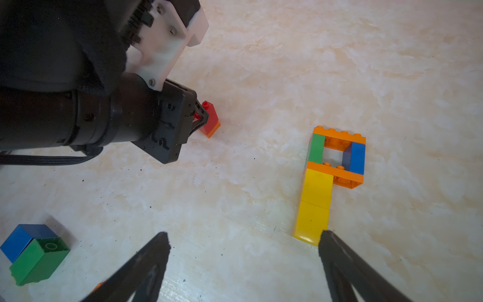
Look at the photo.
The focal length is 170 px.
Someone sees this photo directly on a screen. Which half, left or right, should they look at to find the green brick at (316, 145)?
[1] right
[2] left
Answer: 1
Should a hand pushing the green brick at (316, 145) toward the gripper rest on its left side, camera's view?
[1] no
[2] yes
Answer: 1
Compared with the left side of the image, does the right side show more or less of the blue brick at (354, 153)?
[1] less
[2] more
Answer: 2
Is nudging the blue brick at (354, 153) to the left in the camera frame the way to close the gap between it and the gripper?
[1] no
[2] yes
Answer: 2
